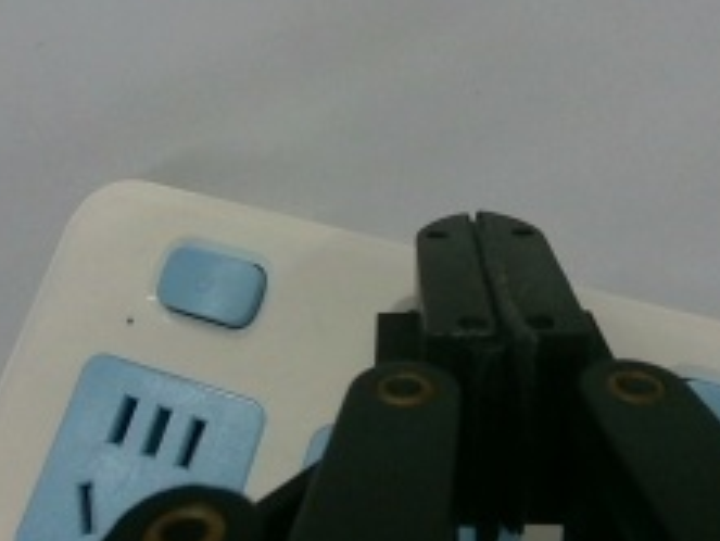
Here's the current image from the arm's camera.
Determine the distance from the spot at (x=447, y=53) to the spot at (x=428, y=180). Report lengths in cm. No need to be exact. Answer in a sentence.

That's roughly 3 centimetres.

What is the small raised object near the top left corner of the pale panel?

A light blue button

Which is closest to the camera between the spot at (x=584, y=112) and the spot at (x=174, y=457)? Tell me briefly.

the spot at (x=174, y=457)

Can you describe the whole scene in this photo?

A black gripper reaches in from the bottom of the picture over a cream-coloured object with rounded corners and light blue parts. One of the blue parts has dark slots in it. The object rests on a plain, pale grey surface.

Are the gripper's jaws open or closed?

Closed

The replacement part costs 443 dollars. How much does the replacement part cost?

The replacement part costs 443 dollars.

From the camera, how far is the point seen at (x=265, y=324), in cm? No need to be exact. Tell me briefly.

Roughly 12 centimetres from the viewpoint.

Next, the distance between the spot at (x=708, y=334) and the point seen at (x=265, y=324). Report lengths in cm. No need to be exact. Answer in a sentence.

The distance is about 7 centimetres.

